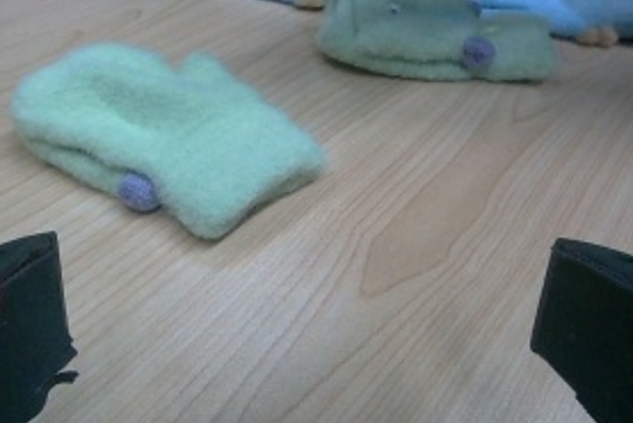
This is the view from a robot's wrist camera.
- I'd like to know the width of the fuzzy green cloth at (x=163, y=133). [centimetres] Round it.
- 11 cm
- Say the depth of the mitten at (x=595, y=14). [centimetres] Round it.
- 27 cm
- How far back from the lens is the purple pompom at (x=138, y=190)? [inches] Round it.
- 7 in
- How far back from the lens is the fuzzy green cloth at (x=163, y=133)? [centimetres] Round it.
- 18 cm
